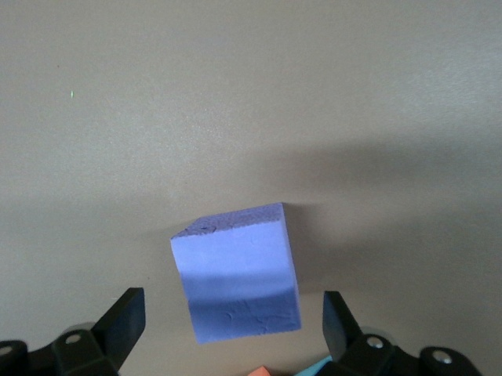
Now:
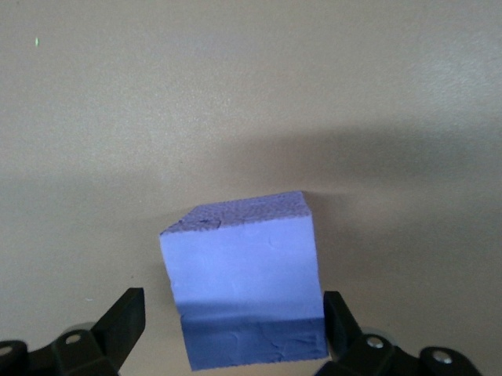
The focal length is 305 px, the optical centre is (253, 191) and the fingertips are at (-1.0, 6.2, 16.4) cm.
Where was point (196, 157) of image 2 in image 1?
[197, 179]
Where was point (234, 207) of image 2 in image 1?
[228, 217]
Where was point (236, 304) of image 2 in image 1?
[229, 289]
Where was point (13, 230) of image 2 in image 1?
[52, 243]
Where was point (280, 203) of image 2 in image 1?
[263, 212]
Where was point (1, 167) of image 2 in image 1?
[43, 192]
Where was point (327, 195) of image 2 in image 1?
[302, 205]
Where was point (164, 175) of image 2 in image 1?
[172, 194]
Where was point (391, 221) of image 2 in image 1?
[356, 224]
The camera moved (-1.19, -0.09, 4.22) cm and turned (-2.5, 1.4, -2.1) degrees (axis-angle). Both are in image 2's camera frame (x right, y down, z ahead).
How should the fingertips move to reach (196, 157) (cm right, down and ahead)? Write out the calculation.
Same point in image 1: (197, 179)
Lens distortion: small
Corrected for the turn = (197, 179) rotated by (2.5, -1.4, 2.1) degrees = (190, 163)
Parallax in x = 190 - 196 = -6 px, too small to triangulate
Depth by eye: about 17.3 cm
Right of the camera = (x - centre x) * depth / focal length = (196 - 253) * 17.3 / 305 = -3.2 cm
Down from the camera = (y - centre y) * depth / focal length = (157 - 191) * 17.3 / 305 = -1.9 cm
Offset = (right, down, depth) - fingertips = (-3.2, -1.9, 17.3) - (-1.0, 6.2, 16.4) = (-2.2, -8.1, 0.9) cm
Would the fingertips close on that exact spot? no
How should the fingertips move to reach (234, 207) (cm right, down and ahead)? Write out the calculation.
Same point in image 1: (228, 217)
Lens distortion: small
Corrected for the turn = (228, 217) rotated by (2.5, -1.4, 2.1) degrees = (220, 203)
Parallax in x = 220 - 234 = -14 px
Pixels from centre = 220 - 253 = -33 px
Depth = (focal length * move right - pixels from centre * move ahead) / parallax = (305 * (-1.19) - (-33) * 4.22) / (-14) = (-362.95 - (-139.26)) / (-14) = -223.69 / (-14) = 16.0 cm
Right of the camera = (x - centre x) * depth / focal length = (234 - 253) * 16.0 / 305 = -1.0 cm
Down from the camera = (y - centre y) * depth / focal length = (207 - 191) * 16.0 / 305 = 0.8 cm
Offset = (right, down, depth) - fingertips = (-1.0, 0.8, 16.0) - (-1.0, 6.2, 16.4) = (0.0, -5.4, -0.4) cm
Would the fingertips close on that exact spot? no
